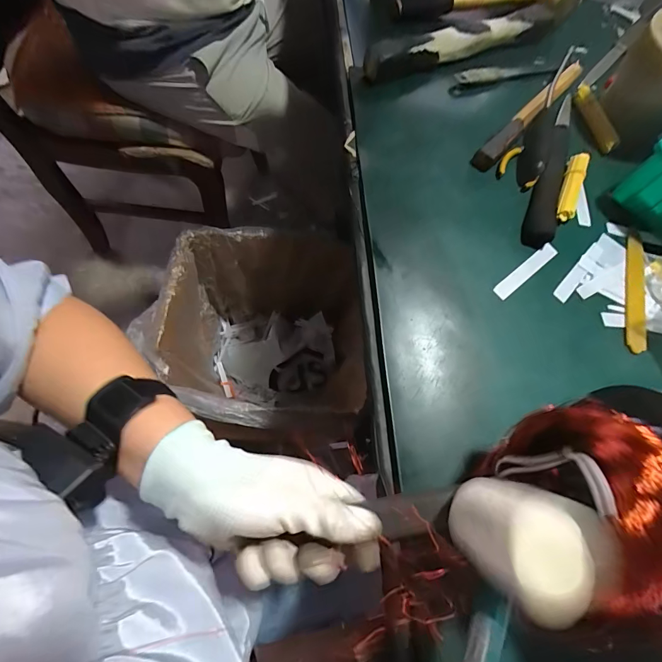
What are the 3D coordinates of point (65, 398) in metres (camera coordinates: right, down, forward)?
(-0.188, 0.048, 0.256)

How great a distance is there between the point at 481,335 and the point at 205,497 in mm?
279

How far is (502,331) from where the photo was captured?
0.36 m

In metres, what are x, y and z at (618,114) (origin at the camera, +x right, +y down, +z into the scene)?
(0.350, -0.264, 0.441)

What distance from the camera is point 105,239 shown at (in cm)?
102.5

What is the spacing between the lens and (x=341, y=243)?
86.1 centimetres

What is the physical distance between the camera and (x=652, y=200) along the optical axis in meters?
0.41

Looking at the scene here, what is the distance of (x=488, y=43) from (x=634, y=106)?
0.20 meters

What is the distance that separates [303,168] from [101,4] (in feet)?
1.67

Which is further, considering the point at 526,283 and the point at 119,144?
the point at 119,144

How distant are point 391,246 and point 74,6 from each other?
57.7cm

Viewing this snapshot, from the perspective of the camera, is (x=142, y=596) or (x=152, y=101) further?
(x=152, y=101)

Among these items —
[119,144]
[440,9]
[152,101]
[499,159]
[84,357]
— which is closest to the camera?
[84,357]

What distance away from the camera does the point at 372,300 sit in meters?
0.35

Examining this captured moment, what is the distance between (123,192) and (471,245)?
828 mm

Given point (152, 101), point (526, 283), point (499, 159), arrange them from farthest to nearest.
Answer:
point (152, 101) → point (499, 159) → point (526, 283)

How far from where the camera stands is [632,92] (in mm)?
422

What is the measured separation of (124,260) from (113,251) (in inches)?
1.52

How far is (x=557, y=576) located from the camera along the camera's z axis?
17.5 cm

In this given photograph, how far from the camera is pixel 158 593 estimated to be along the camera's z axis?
0.837 ft

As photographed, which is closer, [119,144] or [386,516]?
[386,516]

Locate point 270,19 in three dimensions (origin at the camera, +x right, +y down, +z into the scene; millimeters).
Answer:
(-113, -584, 678)

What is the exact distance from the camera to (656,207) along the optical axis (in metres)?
0.41
